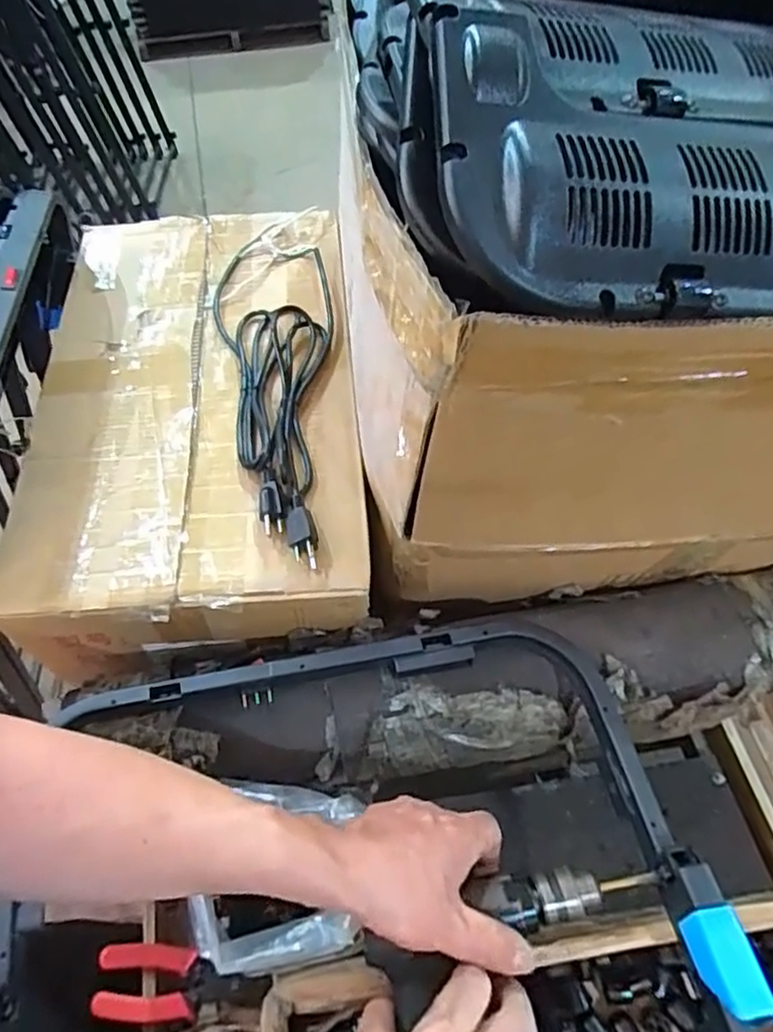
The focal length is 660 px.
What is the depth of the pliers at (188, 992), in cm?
62.0
